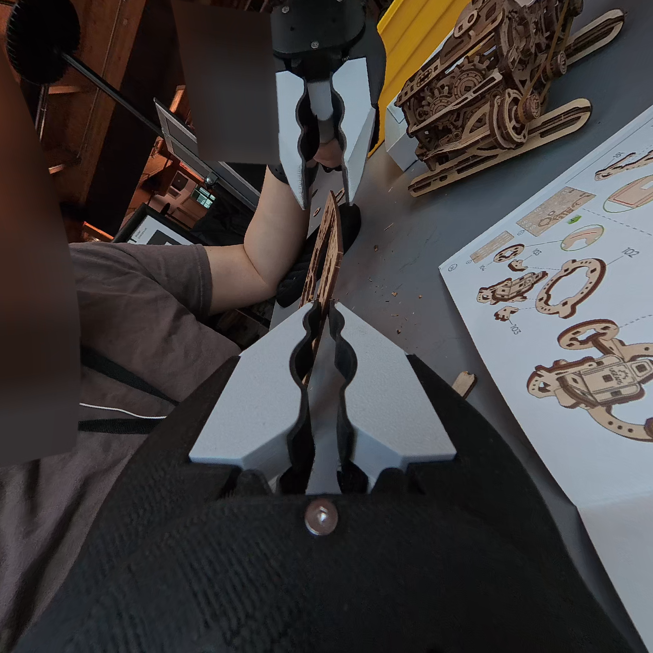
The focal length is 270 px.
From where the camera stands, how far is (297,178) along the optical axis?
7.21 inches

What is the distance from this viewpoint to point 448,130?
0.733ft

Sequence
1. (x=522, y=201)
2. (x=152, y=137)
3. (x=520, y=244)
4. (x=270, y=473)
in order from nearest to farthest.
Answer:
1. (x=270, y=473)
2. (x=520, y=244)
3. (x=522, y=201)
4. (x=152, y=137)

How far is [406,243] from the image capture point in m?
0.257

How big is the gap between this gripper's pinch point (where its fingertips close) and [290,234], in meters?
0.288

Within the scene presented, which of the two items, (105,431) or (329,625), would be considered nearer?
(329,625)

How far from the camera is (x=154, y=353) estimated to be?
317mm

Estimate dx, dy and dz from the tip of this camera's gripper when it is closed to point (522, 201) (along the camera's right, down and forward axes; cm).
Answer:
(12.6, -6.6, 2.1)

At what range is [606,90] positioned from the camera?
0.167 metres

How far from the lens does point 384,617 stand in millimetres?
39

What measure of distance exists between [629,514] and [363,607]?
0.092m

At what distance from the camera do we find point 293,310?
0.405m

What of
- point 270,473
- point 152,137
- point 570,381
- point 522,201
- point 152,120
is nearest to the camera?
point 270,473

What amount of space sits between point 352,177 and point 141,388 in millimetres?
289

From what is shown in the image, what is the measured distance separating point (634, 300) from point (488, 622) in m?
0.112

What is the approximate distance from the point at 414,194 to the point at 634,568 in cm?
26.9

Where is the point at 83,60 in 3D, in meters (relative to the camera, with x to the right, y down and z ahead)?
(-3.281, -3.598, 3.700)

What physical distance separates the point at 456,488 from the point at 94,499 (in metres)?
0.295

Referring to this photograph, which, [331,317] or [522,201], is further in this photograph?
[522,201]

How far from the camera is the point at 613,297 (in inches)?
3.93

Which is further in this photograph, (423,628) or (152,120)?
(152,120)

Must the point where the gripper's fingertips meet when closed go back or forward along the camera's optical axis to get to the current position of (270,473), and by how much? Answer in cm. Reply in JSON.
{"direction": "back", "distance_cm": 8.3}

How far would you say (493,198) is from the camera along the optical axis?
195 millimetres

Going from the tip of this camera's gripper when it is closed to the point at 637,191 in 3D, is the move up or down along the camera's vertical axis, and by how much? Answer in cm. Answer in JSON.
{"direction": "up", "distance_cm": 4.4}

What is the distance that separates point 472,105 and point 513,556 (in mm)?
252

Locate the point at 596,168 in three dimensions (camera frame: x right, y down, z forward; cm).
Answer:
(14.1, -8.2, 14.3)

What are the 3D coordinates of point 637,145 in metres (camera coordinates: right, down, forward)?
(0.149, -0.087, 0.132)
